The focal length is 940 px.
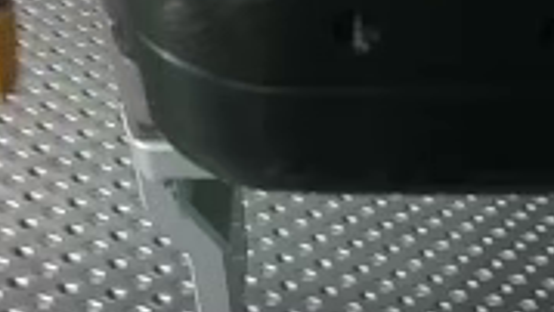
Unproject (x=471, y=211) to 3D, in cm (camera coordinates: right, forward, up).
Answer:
(11.2, 53.4, -3.2)

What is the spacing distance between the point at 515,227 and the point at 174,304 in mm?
218

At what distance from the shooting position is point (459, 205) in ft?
1.76

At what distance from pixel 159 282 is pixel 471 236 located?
0.19m

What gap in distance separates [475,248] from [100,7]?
28.8 centimetres

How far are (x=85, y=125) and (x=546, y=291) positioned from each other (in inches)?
10.24

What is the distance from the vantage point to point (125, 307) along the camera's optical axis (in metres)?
0.41

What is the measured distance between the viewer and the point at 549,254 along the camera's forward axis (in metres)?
0.52

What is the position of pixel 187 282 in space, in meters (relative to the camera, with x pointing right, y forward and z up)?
(-0.041, 0.427, -0.058)

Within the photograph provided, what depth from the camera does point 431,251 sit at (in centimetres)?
49.3

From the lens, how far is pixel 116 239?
44.4 cm

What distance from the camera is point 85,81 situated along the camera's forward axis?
54.5cm

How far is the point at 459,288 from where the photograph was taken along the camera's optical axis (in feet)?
1.55

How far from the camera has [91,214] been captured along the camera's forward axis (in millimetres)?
452

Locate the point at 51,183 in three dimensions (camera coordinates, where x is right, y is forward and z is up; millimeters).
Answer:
(-109, 464, -14)

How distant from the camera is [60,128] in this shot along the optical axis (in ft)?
1.65
